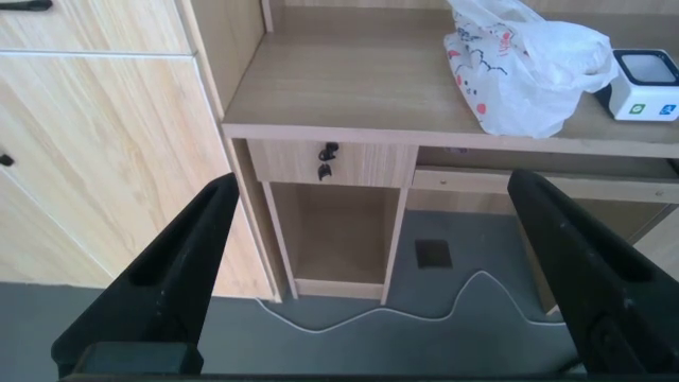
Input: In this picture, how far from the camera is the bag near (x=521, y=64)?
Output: 17.6 in
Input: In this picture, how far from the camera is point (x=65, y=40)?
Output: 17.6 in
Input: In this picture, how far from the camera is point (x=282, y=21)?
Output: 29.6 in
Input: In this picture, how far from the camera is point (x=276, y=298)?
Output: 39.3 in
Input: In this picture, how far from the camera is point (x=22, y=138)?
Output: 22.7 in
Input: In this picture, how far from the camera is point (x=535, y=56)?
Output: 16.8 in
